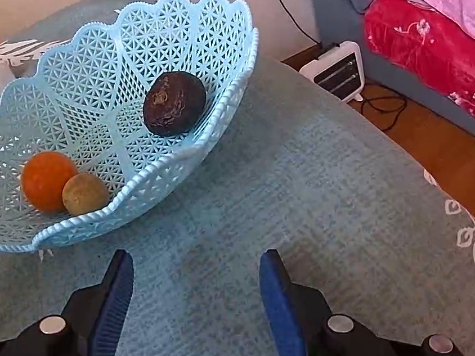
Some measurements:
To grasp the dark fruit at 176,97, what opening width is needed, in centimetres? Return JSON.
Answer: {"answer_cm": 3.7}
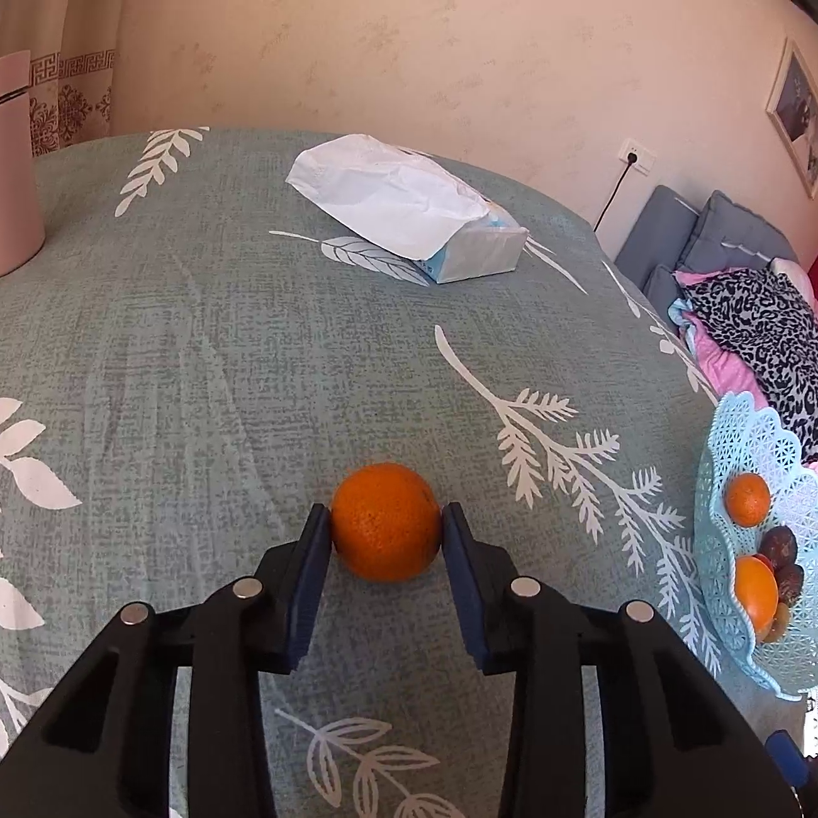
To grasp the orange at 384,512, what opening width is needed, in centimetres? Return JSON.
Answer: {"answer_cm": 3.3}
